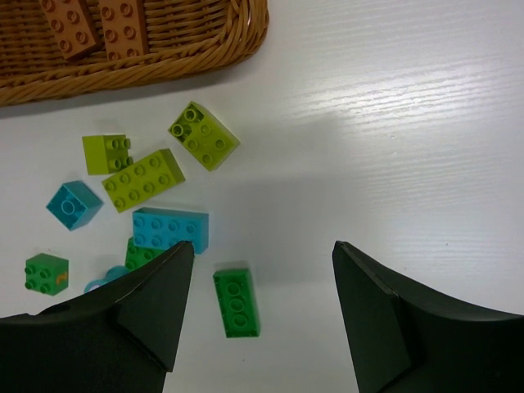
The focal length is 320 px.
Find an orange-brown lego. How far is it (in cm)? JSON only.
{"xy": [68, 16], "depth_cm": 24.6}
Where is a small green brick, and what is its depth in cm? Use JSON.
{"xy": [46, 270], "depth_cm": 30.4}
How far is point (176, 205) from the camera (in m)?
0.288
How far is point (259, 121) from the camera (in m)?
0.259
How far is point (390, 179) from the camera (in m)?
0.252
